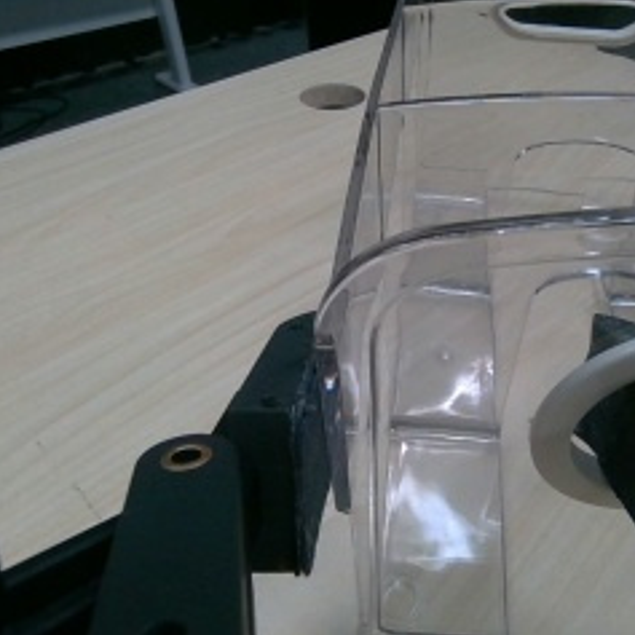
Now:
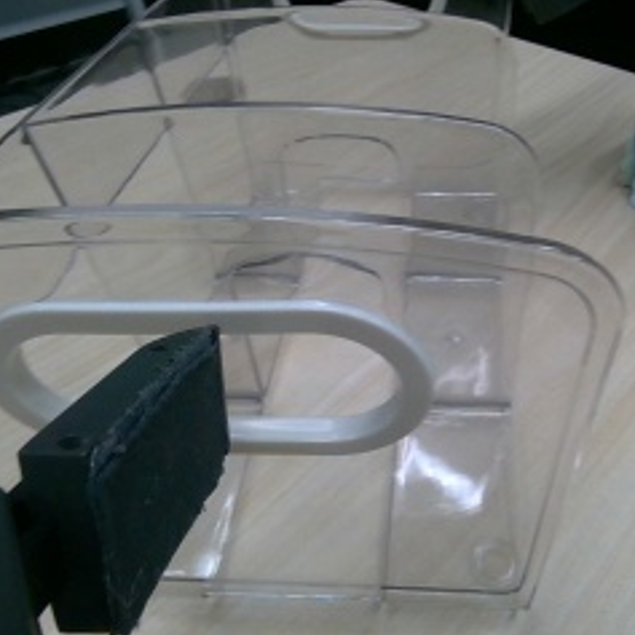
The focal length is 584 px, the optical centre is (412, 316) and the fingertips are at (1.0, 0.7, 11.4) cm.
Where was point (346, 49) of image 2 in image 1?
[554, 54]
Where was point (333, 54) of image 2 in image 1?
[540, 59]
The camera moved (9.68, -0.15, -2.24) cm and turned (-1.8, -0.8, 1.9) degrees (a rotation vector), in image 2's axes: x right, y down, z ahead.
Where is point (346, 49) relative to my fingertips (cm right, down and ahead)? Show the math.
Same point in image 1: (554, 54)
Lens distortion: small
Corrected for the turn = (554, 54) rotated by (1.8, 0.8, -1.9) degrees = (556, 26)
Disparity in x = 556 - 346 = 210 px
Pixels from centre = 556 - 412 = 144 px
Depth = (focal length * move right - pixels from centre * move ahead) / disparity = (584 * 9.68 - 144 * (-2.24)) / 210 = (5653.12 - (-322.56)) / 210 = 5975.68 / 210 = 28.5 cm
Right of the camera = (x - centre x) * depth / focal length = (346 - 412) * 28.5 / 584 = -3.2 cm
Down from the camera = (y - centre y) * depth / focal length = (49 - 316) * 28.5 / 584 = -13.0 cm
Offset = (right, down, depth) - fingertips = (-3.2, -13.0, 28.5) - (1.0, 0.7, 11.4) = (-4.2, -13.7, 17.1) cm
Would closing now pinch that exact spot? no
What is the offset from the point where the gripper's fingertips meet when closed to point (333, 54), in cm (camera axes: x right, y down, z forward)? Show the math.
Same point in image 1: (540, 59)
Lens distortion: small
Corrected for the turn = (540, 59) rotated by (1.8, 0.8, -1.9) degrees = (541, 32)
Disparity in x = 541 - 333 = 208 px
Pixels from centre = 541 - 412 = 129 px
Depth = (focal length * move right - pixels from centre * move ahead) / disparity = (584 * 9.68 - 129 * (-2.24)) / 208 = (5653.12 - (-288.96)) / 208 = 5942.08 / 208 = 28.6 cm
Right of the camera = (x - centre x) * depth / focal length = (333 - 412) * 28.6 / 584 = -3.9 cm
Down from the camera = (y - centre y) * depth / focal length = (54 - 316) * 28.6 / 584 = -12.8 cm
Offset = (right, down, depth) - fingertips = (-3.9, -12.8, 28.6) - (1.0, 0.7, 11.4) = (-4.9, -13.5, 17.2) cm
Would closing now pinch that exact spot? no
